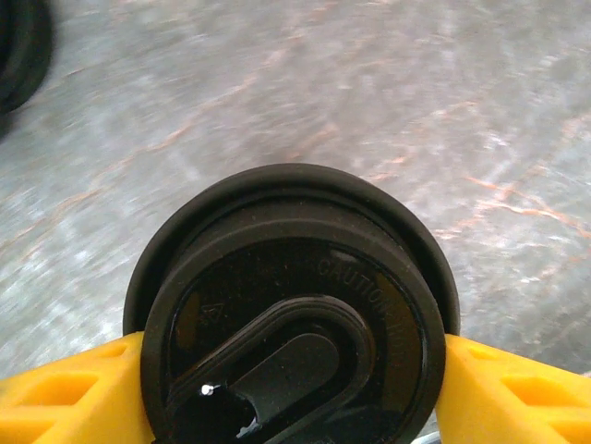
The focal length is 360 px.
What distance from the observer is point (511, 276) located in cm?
22.2

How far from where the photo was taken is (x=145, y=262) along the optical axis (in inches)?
3.57

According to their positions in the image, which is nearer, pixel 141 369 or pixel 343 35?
pixel 141 369

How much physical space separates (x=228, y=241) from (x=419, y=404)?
5.9cm

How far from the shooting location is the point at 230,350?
7.8cm

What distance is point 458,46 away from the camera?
0.199 metres

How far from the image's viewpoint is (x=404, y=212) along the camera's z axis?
92 millimetres

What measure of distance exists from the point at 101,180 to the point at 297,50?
12.9cm

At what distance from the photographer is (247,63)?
19.4 centimetres

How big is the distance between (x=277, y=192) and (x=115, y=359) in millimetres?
51

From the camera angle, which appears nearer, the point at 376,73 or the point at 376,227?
the point at 376,227

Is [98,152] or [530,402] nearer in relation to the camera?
[530,402]

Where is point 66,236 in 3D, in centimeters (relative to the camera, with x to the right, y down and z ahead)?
(-13.1, 1.0, 20.1)

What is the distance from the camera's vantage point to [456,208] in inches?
8.39

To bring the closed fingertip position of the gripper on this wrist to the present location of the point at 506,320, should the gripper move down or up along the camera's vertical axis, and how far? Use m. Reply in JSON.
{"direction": "down", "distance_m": 0.029}

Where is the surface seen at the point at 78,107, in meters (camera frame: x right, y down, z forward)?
(-0.118, -0.059, 0.192)

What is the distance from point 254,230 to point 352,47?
0.519 ft

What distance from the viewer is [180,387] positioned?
0.078 meters

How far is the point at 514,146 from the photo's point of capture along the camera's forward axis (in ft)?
0.688

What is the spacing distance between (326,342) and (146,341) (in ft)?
0.128

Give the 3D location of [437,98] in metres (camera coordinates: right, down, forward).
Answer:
(0.078, -0.068, 0.203)

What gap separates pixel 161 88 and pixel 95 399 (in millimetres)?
170

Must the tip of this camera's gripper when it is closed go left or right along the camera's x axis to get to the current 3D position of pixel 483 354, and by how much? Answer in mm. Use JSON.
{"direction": "right", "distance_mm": 41}

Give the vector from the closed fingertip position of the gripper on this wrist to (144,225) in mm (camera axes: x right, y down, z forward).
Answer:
(-88, -32, 110)

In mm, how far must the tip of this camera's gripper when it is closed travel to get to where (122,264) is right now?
152
